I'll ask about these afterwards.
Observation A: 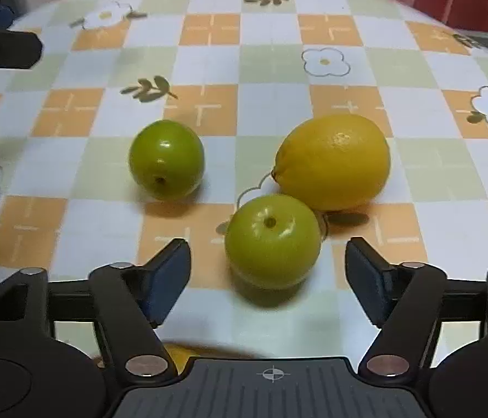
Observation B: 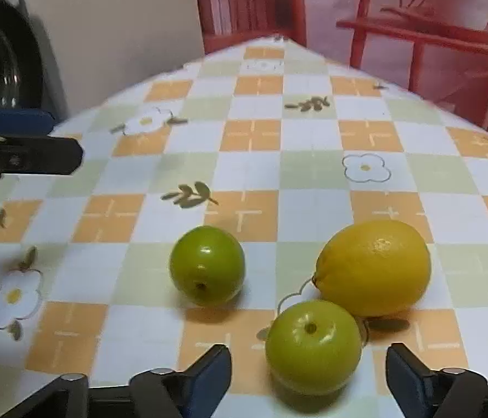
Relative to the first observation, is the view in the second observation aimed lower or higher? higher
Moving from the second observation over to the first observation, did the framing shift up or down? down
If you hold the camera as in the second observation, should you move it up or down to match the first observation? down
